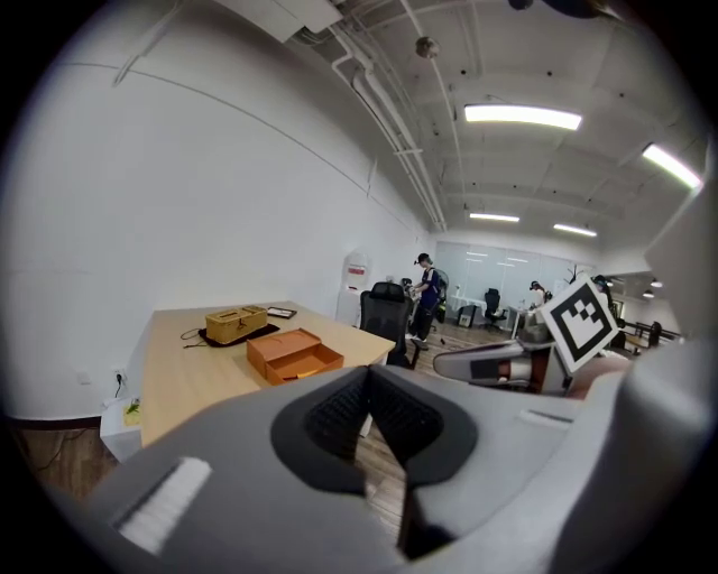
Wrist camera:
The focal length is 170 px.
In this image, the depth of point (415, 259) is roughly four hundred seven centimetres.
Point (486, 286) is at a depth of four hundred seven centimetres.
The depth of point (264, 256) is one hundred fifteen centimetres.
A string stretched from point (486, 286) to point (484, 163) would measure three hundred eleven centimetres.
